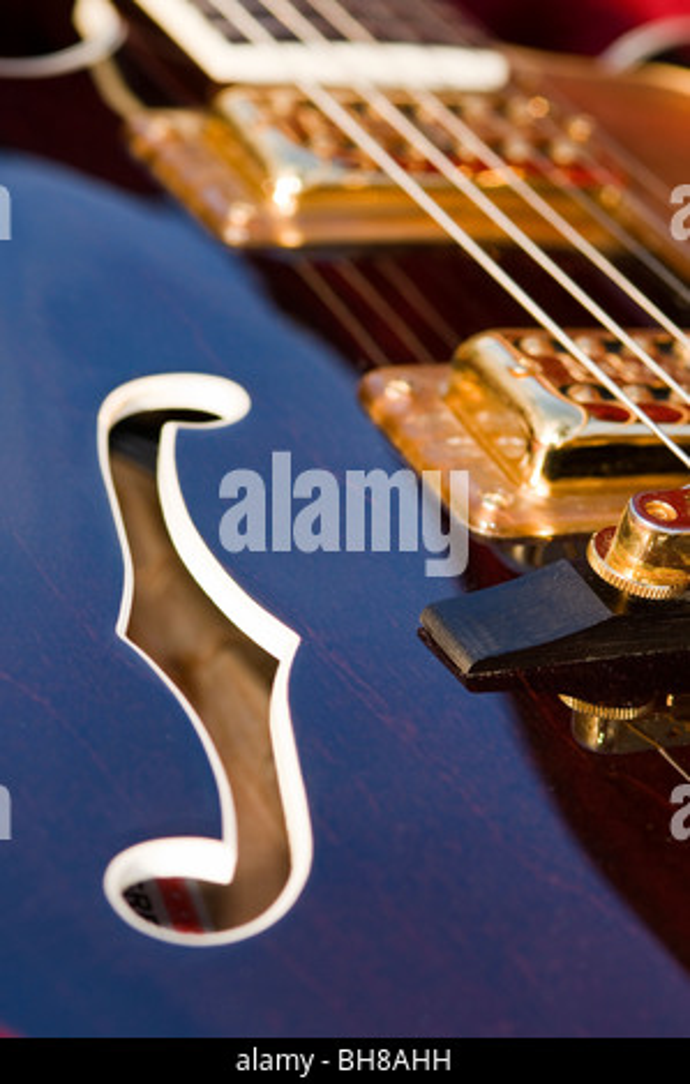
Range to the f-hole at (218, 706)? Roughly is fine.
It's about 380 mm away.

